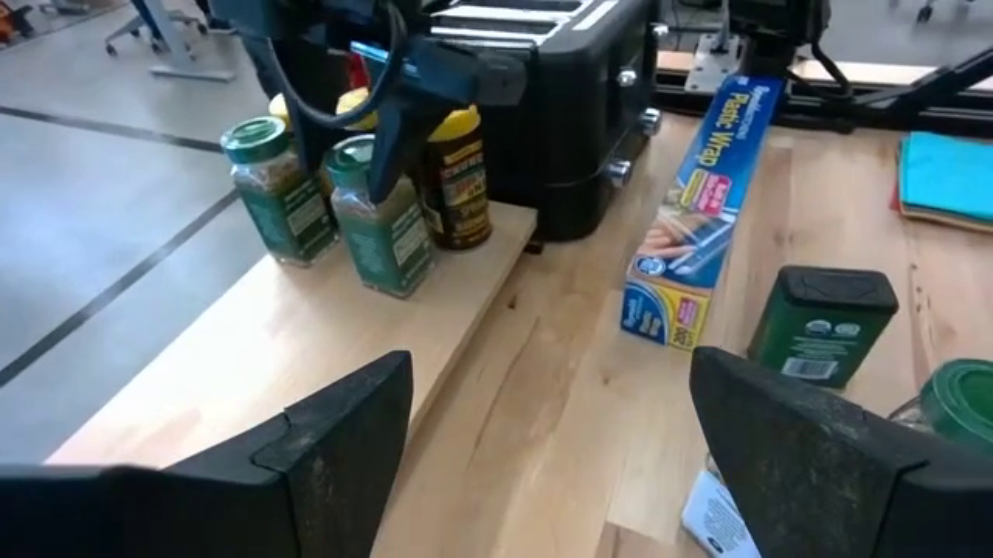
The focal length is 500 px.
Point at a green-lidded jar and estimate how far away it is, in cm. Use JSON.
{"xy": [276, 188], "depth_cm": 35.3}
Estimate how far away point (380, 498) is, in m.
0.09
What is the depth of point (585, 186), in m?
0.43
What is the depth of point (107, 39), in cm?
381.4
